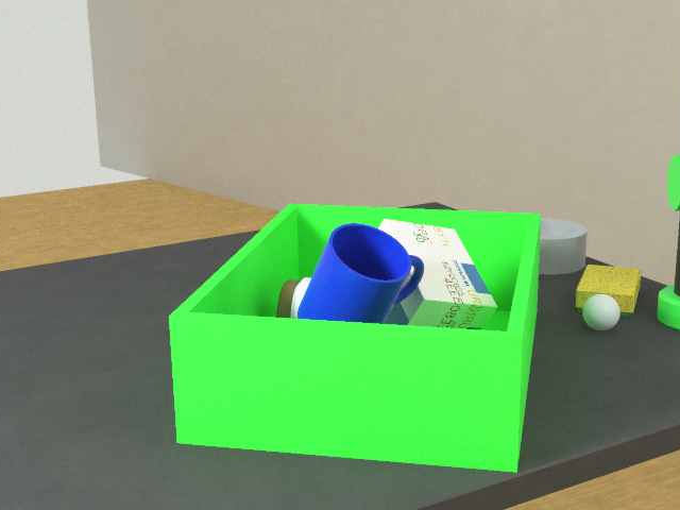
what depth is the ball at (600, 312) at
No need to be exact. 118 centimetres
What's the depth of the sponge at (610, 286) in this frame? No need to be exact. 126 centimetres
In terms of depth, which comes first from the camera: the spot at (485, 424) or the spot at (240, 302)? The spot at (485, 424)
